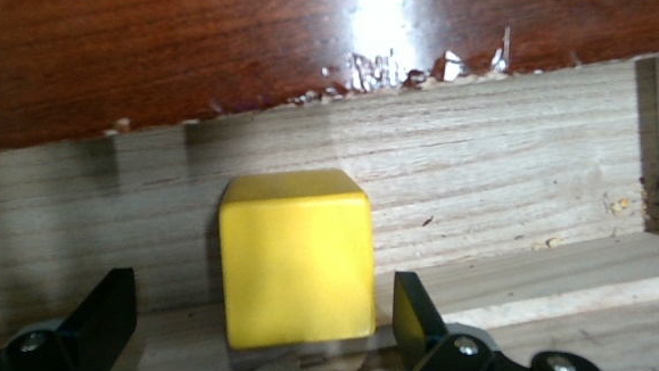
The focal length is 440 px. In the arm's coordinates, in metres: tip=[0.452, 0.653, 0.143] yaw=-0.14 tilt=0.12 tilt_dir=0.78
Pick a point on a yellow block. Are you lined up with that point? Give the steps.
Yellow block: pixel (296, 256)
Spot straight below the gripper: (268, 282)
Error right in the image ≈ 0.009 m
Error up in the image ≈ 0.015 m
Image right, in the arm's axes = (cos(yaw), sin(yaw)) = (cos(-0.14), sin(-0.14)) = (0.990, -0.140)
Image up, in the arm's axes = (-sin(yaw), cos(yaw)) = (0.140, 0.990)
Move = error right * image right + error up * image up = 0.009 * (0.990, -0.140) + 0.015 * (0.140, 0.990) = (0.011, 0.014) m
Goal = tip + move = (0.452, 0.653) + (0.011, 0.014) = (0.463, 0.667) m
Length of the move = sqrt(0.011^2 + 0.014^2) = 0.018 m
Lined up (within 0.02 m)? 0.018 < 0.02, so yes
